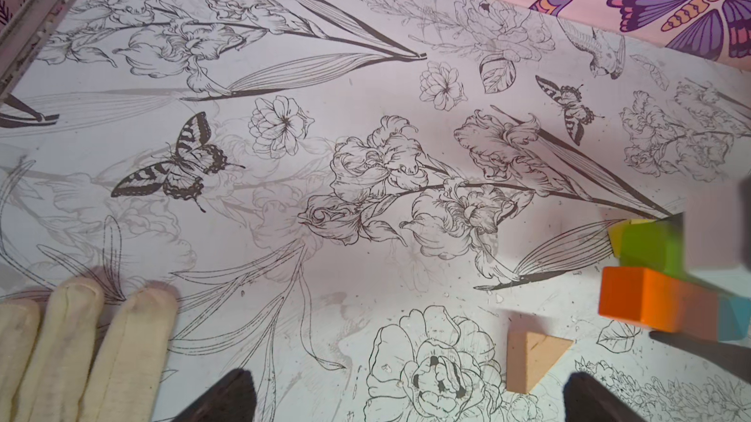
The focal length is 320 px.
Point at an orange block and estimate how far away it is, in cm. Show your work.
Location: (648, 299)
Endpoints: (654, 328), (665, 275)
Size in the image = sqrt((665 - 654)^2 + (328 - 275)^2) = 54 px
Physical size ≈ 2.9 cm
Distance = focal length * physical size / size in the image = 320 * 2.9 / 54 = 17.2 cm
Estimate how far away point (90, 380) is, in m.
0.192
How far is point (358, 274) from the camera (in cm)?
25.9
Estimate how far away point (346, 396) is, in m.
0.225
